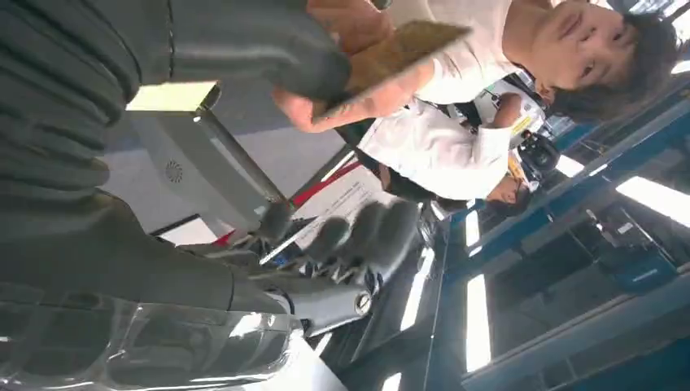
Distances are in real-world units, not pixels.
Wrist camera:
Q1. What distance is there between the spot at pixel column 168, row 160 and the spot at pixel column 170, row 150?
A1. Around 0.04 meters.

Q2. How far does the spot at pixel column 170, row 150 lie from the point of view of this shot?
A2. Around 1.38 meters.

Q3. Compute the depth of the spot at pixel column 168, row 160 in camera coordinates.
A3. Around 1.40 meters.

